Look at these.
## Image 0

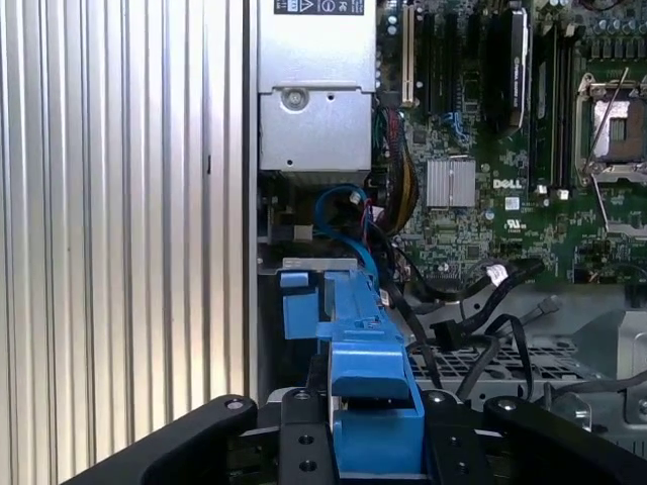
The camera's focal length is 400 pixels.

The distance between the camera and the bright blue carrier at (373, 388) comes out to 10.1 cm.
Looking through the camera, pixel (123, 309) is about 39.6 cm away.
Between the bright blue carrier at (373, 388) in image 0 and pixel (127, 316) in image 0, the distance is 36.3 cm.
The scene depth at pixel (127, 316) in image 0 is 39.6 cm.
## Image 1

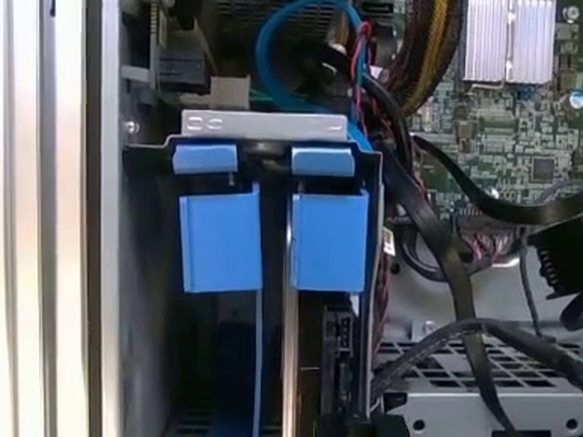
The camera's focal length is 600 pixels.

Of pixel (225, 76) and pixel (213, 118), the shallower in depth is pixel (213, 118).
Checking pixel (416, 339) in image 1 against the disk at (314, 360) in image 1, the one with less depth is the disk at (314, 360) in image 1.
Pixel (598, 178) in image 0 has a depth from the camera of 35.4 cm.
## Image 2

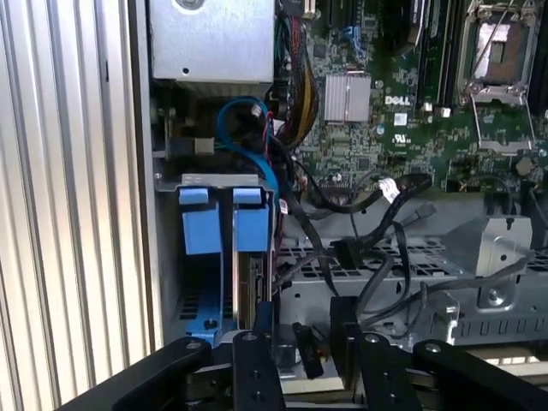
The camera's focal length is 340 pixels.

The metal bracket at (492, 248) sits 29.2 cm from the camera.
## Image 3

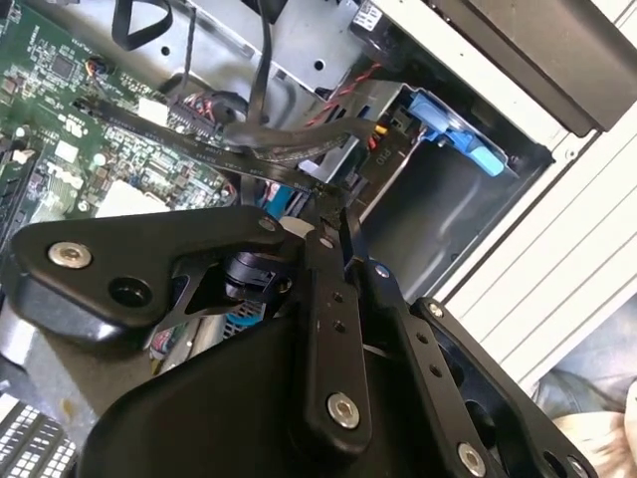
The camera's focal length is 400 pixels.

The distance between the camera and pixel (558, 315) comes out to 40.1 cm.
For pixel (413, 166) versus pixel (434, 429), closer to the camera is pixel (434, 429).
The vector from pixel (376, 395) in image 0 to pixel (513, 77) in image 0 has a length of 28.3 cm.
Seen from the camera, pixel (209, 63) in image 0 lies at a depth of 38.2 cm.
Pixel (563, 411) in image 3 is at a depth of 66.1 cm.
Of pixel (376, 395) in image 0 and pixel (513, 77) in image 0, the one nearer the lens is pixel (376, 395) in image 0.
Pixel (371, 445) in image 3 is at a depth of 6.7 cm.
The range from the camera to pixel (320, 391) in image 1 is 16.7 cm.
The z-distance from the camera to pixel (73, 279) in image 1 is 31.4 cm.
